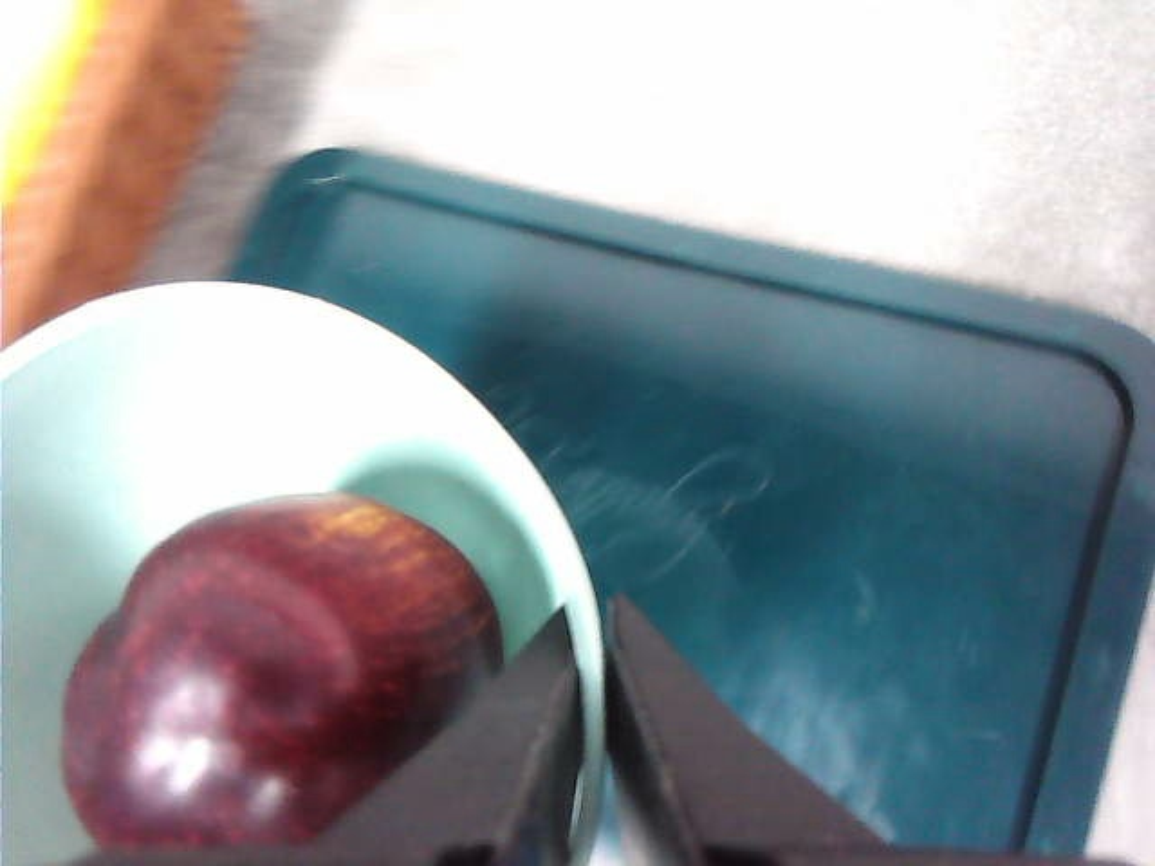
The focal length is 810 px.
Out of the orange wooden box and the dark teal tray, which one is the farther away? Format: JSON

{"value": "orange wooden box"}

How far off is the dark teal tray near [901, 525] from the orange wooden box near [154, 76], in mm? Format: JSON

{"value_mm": 248}

